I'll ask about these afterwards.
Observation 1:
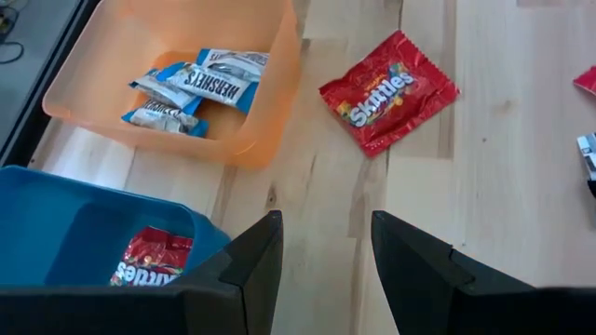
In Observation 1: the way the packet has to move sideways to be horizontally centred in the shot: right.
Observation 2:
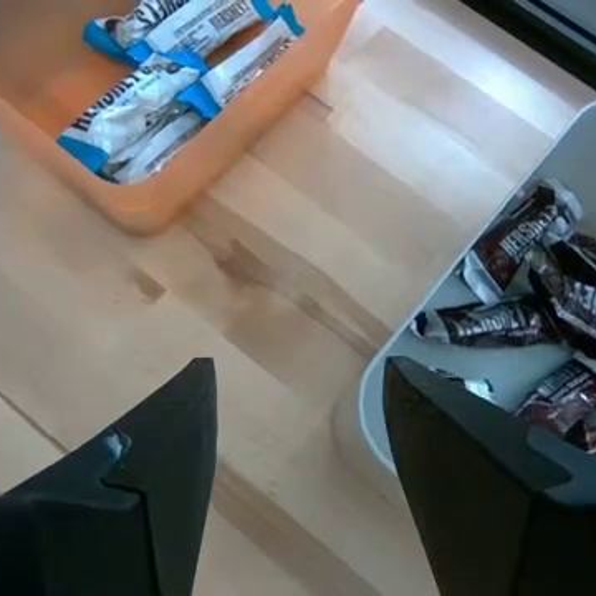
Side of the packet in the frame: right.
